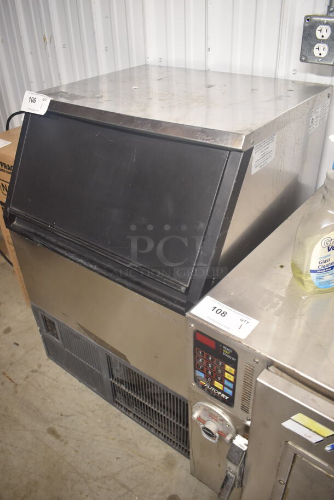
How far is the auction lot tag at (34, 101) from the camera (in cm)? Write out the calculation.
Edge pixels: (22, 100), (48, 106)
Real size ≈ 6.7 cm
Apparent size = √((48 - 22)² + (106 - 100)²) = 27 px
Focal length ≈ 380 px
Depth = focal length × real size / apparent size = 380 × 6.7 / 27 = 94.3 cm
